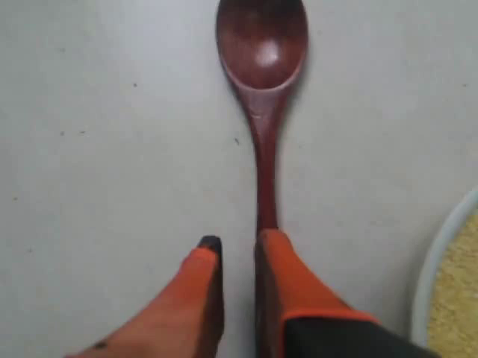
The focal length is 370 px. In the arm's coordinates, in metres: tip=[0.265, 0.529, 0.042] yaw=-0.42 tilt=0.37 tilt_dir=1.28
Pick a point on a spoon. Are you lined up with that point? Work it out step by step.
Spoon: pixel (261, 33)
Where the gripper would land: (245, 240)
Gap right in the image ≈ 0.006 m
Gap up in the image ≈ 0.090 m
Image right, in the arm's axes = (cos(yaw), sin(yaw)) = (cos(-0.42), sin(-0.42)) = (0.913, -0.408)
Image up, in the arm's axes = (-sin(yaw), cos(yaw)) = (0.408, 0.913)
Move = gap right · image right + gap up · image up = 0.006 · (0.913, -0.408) + 0.090 · (0.408, 0.913) = (0.042, 0.080) m
New position = tip + move = (0.265, 0.529) + (0.042, 0.080) = (0.307, 0.609) m
Distance to move = √(0.042² + 0.080²) = 0.090 m
Lined up (within 0.02 m)? 0.090 ≥ 0.02, so no
